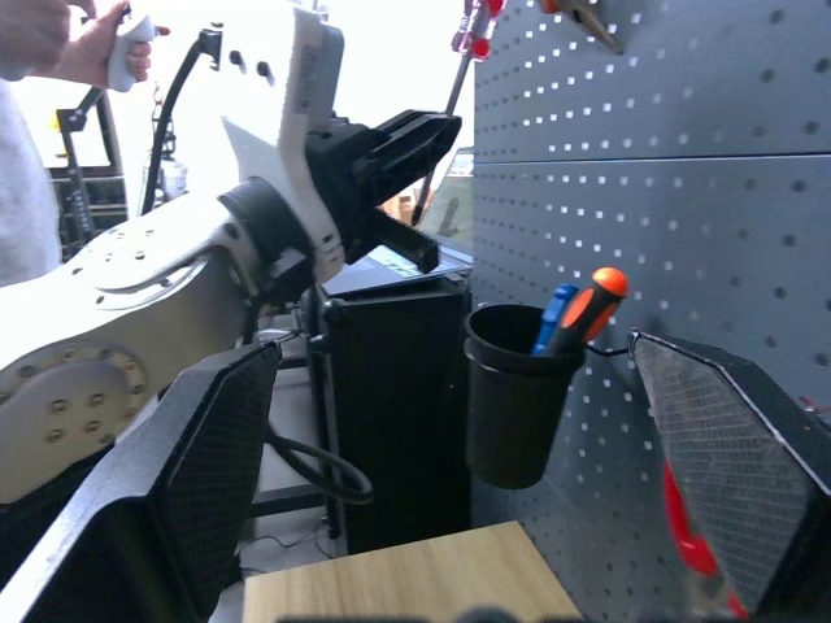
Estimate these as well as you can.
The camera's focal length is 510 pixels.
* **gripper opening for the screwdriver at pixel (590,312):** 1.1 inches
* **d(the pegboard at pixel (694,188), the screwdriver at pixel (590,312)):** 3.9 inches
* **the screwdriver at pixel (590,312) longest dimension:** 2.7 inches
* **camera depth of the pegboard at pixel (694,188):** 11.9 inches
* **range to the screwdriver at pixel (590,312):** 13.6 inches
